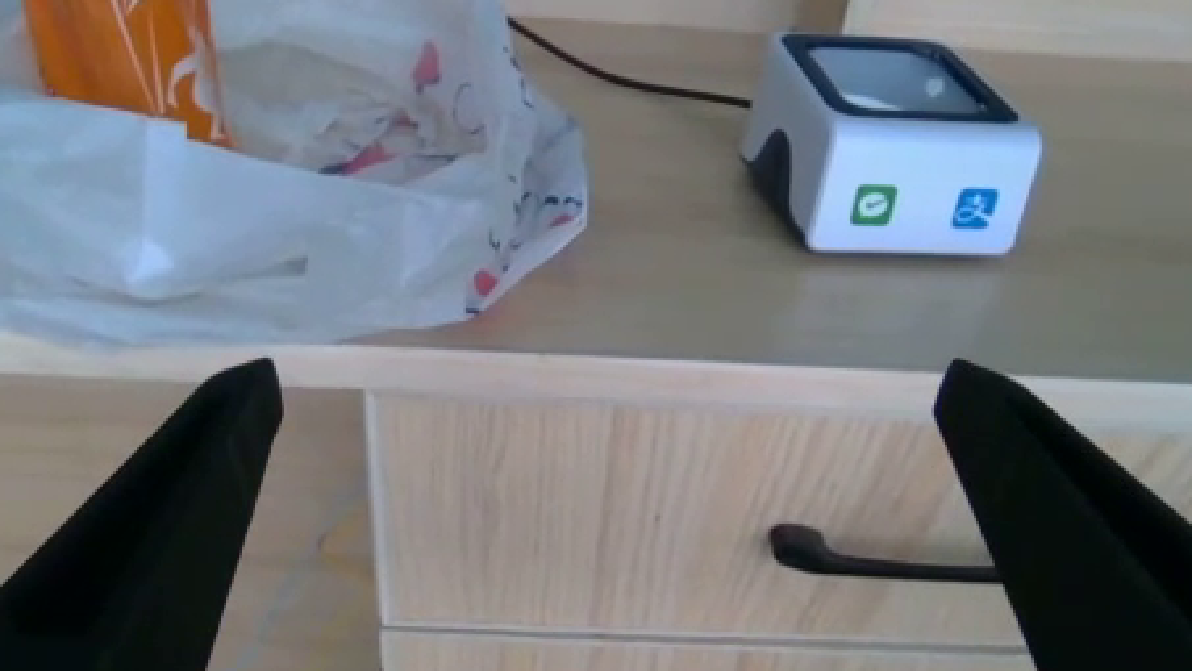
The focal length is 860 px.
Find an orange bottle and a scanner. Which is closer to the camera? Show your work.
Orange bottle: at (106, 11), depth ≈ 27.9 cm
Scanner: at (895, 143), depth ≈ 34.6 cm
Comparison: 27.9 < 34.6
Closer: orange bottle
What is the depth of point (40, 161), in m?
0.236
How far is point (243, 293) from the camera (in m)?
0.255
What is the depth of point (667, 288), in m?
0.331
